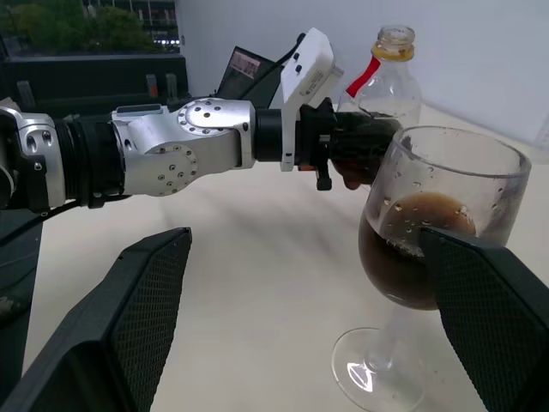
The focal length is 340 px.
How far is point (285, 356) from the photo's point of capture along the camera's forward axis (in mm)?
251

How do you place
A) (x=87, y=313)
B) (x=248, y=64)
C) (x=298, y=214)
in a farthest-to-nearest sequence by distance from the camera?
(x=248, y=64), (x=298, y=214), (x=87, y=313)

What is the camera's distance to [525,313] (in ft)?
0.201

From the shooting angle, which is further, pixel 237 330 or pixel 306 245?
pixel 306 245

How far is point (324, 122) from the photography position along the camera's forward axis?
0.276m

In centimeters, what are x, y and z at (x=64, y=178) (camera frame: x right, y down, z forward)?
(-14.8, -1.9, 24.1)

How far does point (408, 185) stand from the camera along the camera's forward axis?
5.90 inches

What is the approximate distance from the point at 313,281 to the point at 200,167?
5.72 inches

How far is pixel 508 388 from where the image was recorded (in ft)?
0.214

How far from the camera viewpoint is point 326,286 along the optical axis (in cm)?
31.0

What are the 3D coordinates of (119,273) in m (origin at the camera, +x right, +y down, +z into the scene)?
(-0.032, 0.014, 0.070)

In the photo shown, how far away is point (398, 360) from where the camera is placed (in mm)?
252

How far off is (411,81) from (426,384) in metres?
0.238

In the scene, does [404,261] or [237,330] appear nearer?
[404,261]

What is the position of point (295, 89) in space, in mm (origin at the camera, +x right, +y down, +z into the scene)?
(18, -86, 250)

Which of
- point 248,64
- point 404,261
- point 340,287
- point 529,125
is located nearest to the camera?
point 404,261

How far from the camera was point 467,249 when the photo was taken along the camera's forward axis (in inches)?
3.14

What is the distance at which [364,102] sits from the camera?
11.50 inches

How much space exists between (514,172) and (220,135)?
0.656 feet

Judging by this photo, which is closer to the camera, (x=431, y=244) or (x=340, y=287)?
(x=431, y=244)

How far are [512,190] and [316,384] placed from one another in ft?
0.584

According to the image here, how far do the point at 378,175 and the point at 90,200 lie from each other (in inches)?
8.43
